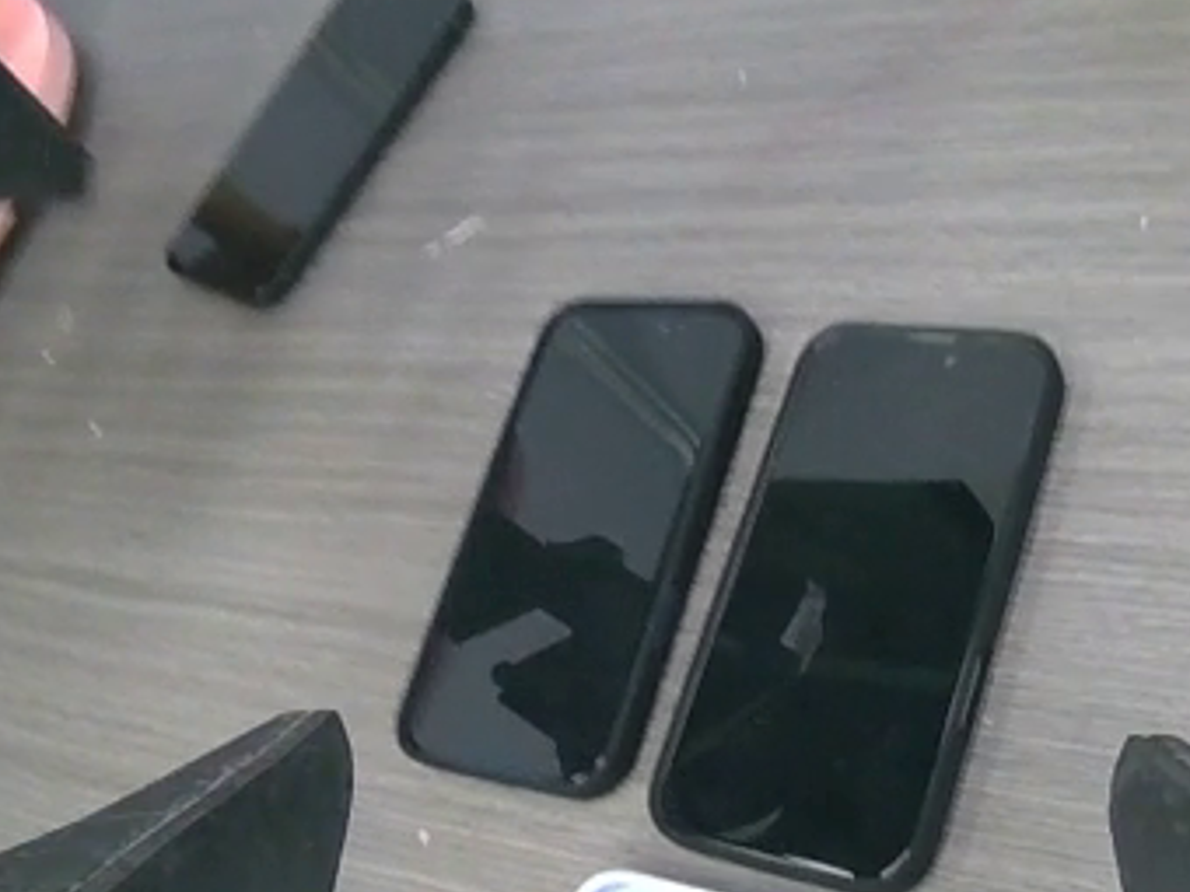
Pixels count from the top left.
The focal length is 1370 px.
larger camera distance the glossy phone located at (589, 519) or the bare black phone located at (397, 29)	The bare black phone.
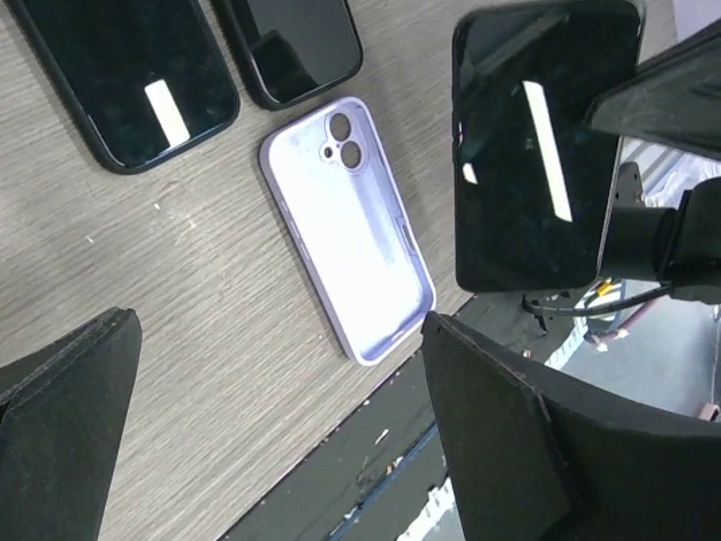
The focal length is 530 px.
larger camera distance the glossy phone located at (534, 62) or the phone case located at (346, 217)	The phone case.
